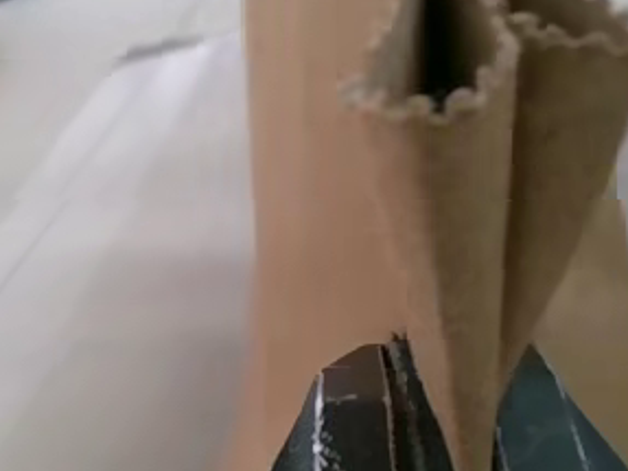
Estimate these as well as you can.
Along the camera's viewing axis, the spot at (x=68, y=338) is 291 millimetres out.
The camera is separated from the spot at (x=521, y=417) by 68 millimetres.
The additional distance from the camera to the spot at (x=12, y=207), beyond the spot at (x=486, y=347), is 314 millimetres.
